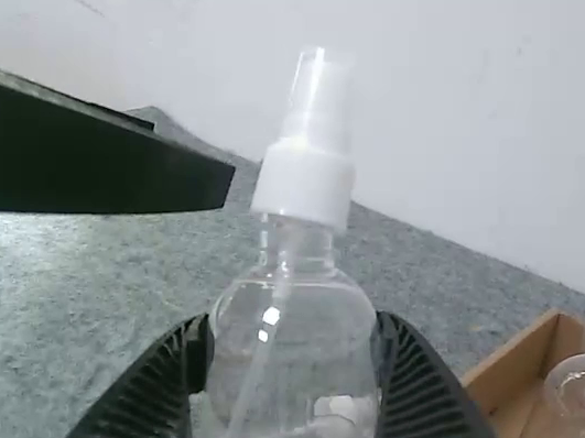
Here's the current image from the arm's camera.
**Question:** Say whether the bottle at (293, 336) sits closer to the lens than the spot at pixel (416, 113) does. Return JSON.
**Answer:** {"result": true}

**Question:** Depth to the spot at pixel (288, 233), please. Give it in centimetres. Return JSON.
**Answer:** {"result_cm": 10.8}

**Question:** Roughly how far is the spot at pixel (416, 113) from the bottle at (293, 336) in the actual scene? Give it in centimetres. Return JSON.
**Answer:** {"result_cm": 41.3}

